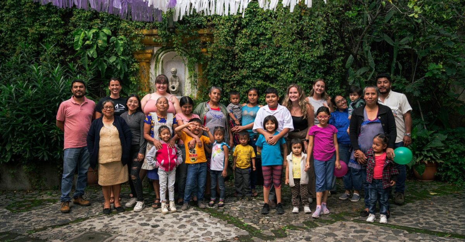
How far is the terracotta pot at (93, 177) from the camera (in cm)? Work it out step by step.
Edge pixels: (90, 167), (89, 185)
True size ≈ 33.8 cm
Size in pixels = √((90 - 89)² + (185 - 167)²) = 18 px
Focal length ≈ 340 px
Distance from the camera = focal length × true size / size in pixels = 340 × 33.8 / 18 = 638.4 cm
